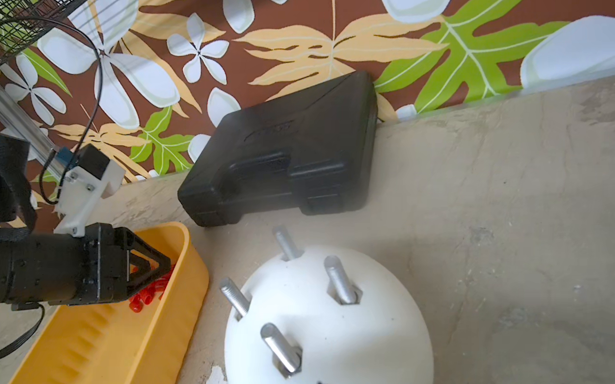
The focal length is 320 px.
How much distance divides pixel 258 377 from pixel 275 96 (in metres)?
0.414

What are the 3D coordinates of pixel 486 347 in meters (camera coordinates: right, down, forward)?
(0.114, 0.096, 0.231)

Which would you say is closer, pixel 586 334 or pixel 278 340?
pixel 278 340

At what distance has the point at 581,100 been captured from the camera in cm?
36.9

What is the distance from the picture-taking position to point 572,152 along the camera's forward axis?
328 millimetres

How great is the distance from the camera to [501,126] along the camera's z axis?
0.380 meters

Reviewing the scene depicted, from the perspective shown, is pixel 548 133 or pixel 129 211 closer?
pixel 548 133

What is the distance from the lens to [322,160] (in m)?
0.330

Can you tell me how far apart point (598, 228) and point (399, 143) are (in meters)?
0.193

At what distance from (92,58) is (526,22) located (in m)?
0.594

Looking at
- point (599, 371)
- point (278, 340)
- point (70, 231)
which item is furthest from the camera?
point (70, 231)

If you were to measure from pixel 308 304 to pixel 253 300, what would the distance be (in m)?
0.032

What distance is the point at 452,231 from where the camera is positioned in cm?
30.6

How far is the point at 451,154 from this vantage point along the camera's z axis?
373mm

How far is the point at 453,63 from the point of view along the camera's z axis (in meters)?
0.438

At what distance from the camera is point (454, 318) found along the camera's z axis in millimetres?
250

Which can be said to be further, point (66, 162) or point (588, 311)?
point (66, 162)

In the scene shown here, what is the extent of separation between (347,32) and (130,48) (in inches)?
12.98

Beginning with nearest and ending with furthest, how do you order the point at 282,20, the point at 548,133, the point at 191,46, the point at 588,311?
the point at 588,311 → the point at 548,133 → the point at 282,20 → the point at 191,46

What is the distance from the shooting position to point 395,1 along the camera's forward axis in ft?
1.332

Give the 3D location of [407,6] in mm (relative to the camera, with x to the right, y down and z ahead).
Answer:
(104, -189, 408)

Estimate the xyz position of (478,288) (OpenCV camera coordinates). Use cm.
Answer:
(12.2, 6.8, 26.2)

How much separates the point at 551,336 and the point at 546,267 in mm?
49
